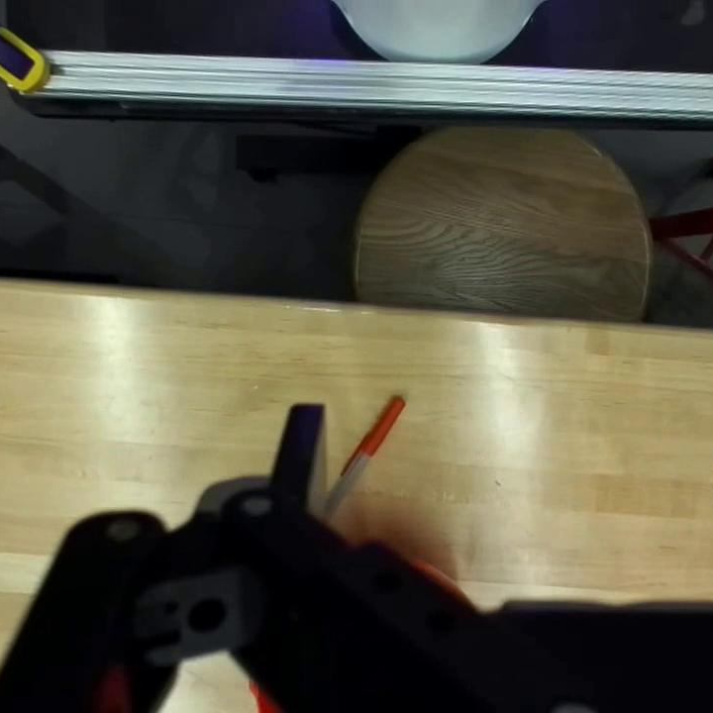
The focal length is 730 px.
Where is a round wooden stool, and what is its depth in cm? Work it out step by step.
Pixel: (500, 219)
Opposite edges: (359, 214), (646, 228)
Apparent span = sqrt((646 - 359)^2 + (228 - 214)^2) = 287 px
Actual span ≈ 31.5 cm
Depth = focal length * actual span / apparent span = 730 * 31.5 / 287 = 80.1 cm
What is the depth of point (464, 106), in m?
0.495
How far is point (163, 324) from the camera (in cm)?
48.2
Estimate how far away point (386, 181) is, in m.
0.788
